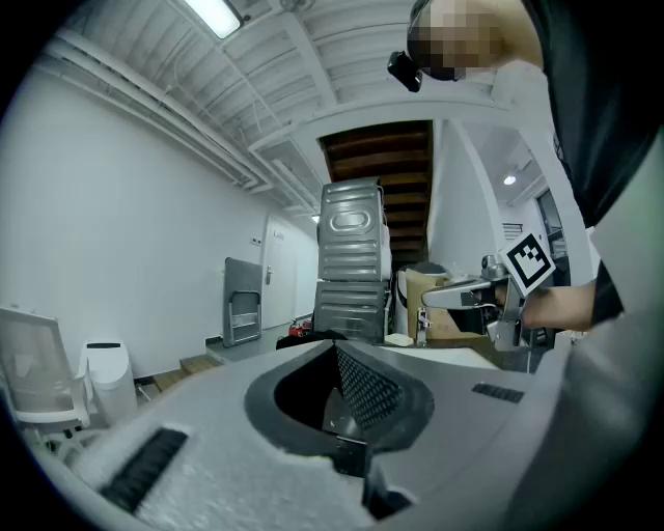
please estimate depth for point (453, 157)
About 1.16 m from the camera.
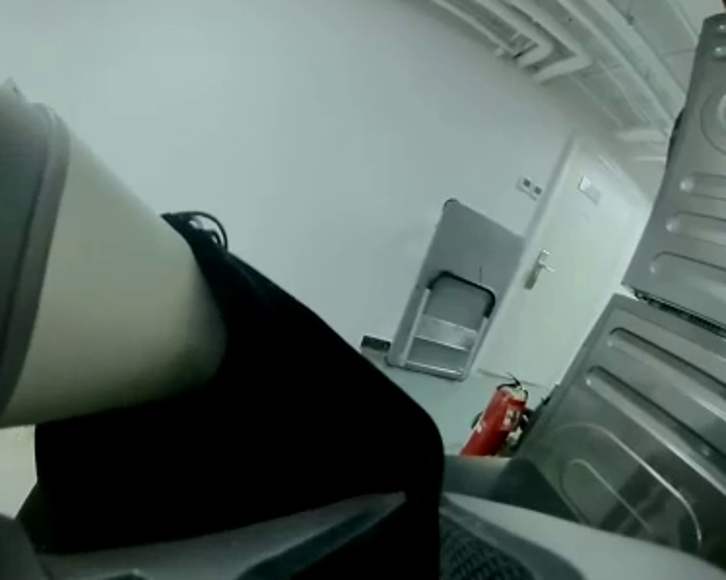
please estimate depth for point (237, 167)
About 1.64 m from the camera.
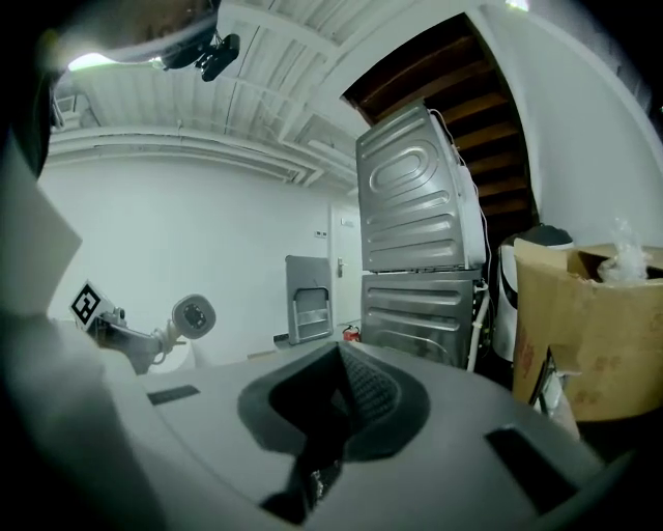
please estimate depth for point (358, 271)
About 2.92 m from the camera.
